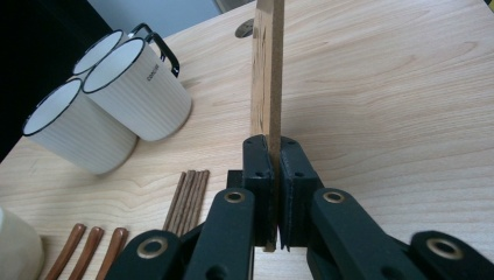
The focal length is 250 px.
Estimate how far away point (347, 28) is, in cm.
28.8
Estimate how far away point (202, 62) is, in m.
0.39
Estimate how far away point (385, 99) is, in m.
0.21
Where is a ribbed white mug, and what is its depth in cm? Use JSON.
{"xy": [69, 125], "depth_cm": 26.7}
